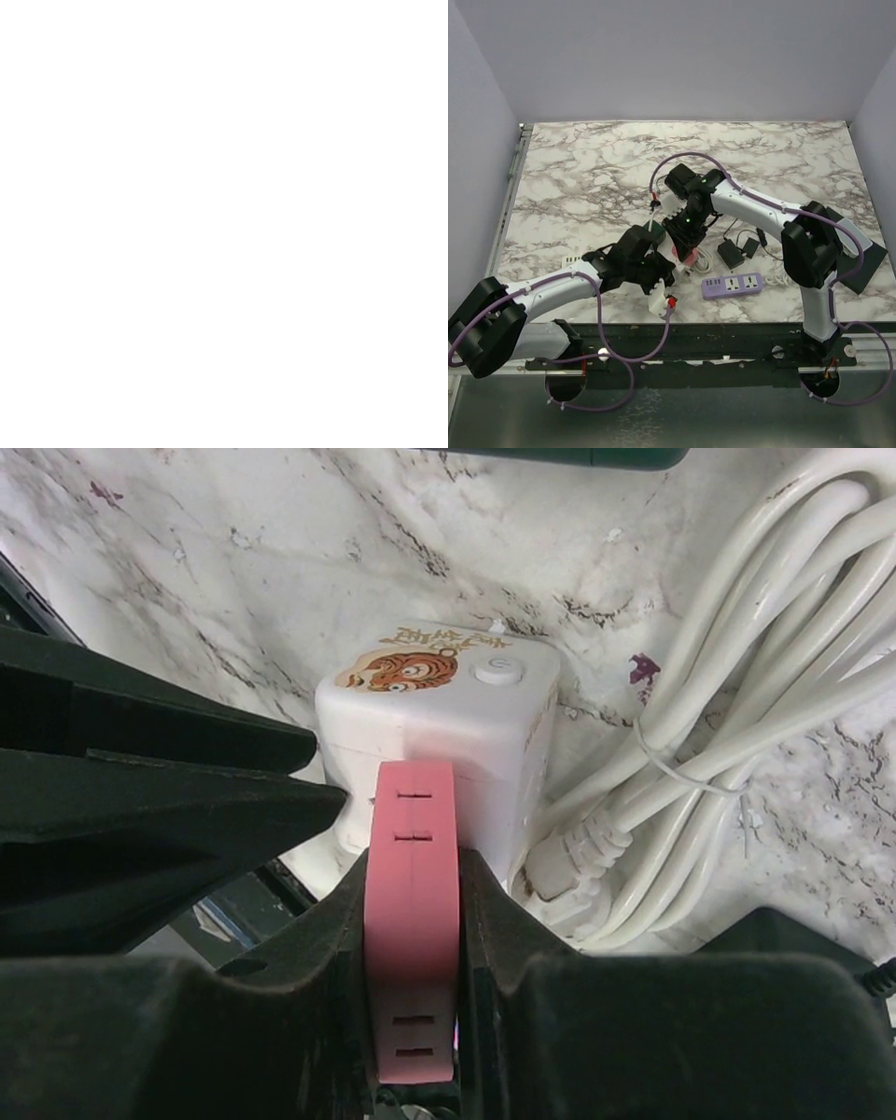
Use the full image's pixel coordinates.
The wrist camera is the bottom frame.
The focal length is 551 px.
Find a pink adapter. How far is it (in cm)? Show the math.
Position in the image: (409, 805)
Endpoints: (411, 760), (411, 1084)
Span in pixels = 1084 - 760 = 324 px
Physical span: about 7.2 cm
Depth = focal length * physical span / span in pixels = 551 * 7.2 / 324 = 12.2 cm
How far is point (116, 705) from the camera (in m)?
0.134
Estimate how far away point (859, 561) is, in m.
0.119
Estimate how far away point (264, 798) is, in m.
0.132
